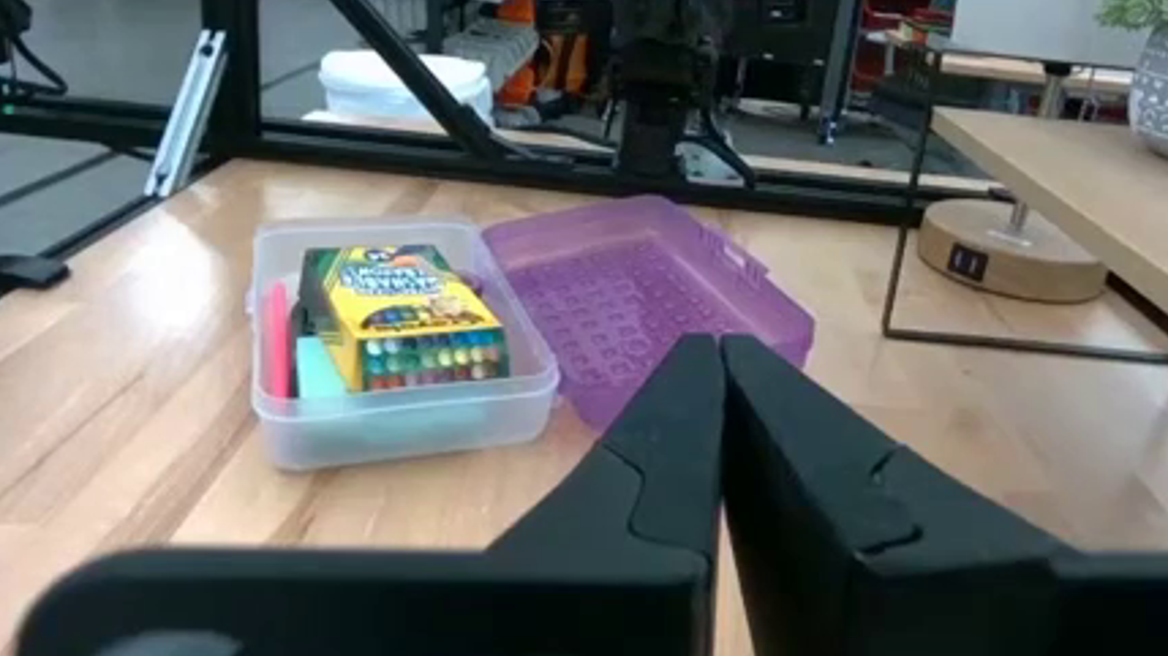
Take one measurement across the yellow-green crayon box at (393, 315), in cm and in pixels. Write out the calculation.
True span: about 8.7 cm
Opposite edges: (308, 323), (484, 307)
Span in the image = sqrt((484 - 308)^2 + (323 - 307)^2) = 177 px
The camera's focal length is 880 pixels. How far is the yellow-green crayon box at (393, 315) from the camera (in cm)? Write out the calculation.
Distance = focal length * true span / span in the image = 880 * 8.7 / 177 = 43.3 cm
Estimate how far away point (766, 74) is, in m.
3.894
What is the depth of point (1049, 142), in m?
0.447
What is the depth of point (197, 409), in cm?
39.9
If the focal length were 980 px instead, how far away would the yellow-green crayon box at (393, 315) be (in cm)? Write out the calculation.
Distance = focal length * true span / span in the image = 980 * 8.7 / 177 = 48.2 cm
